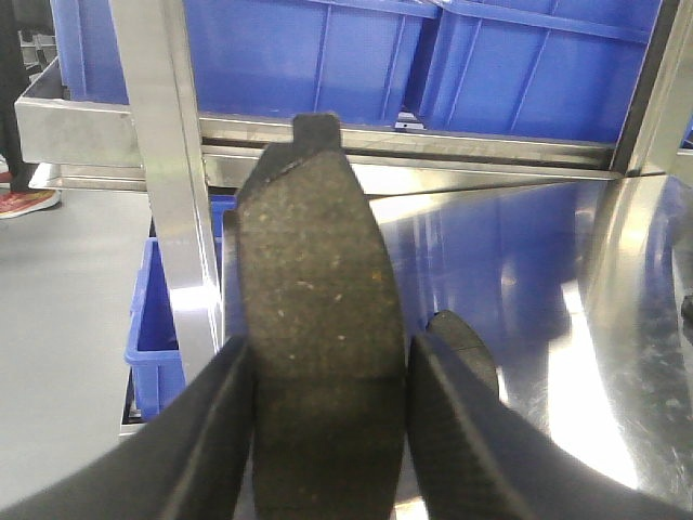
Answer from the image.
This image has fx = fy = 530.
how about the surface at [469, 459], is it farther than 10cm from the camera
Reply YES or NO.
NO
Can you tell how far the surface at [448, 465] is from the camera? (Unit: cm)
8.6cm
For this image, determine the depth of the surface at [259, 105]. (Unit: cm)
71.9cm
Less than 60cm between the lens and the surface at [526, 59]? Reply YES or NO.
NO
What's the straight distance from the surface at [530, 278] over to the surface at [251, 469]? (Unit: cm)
45.5cm
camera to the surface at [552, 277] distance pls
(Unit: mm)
522mm
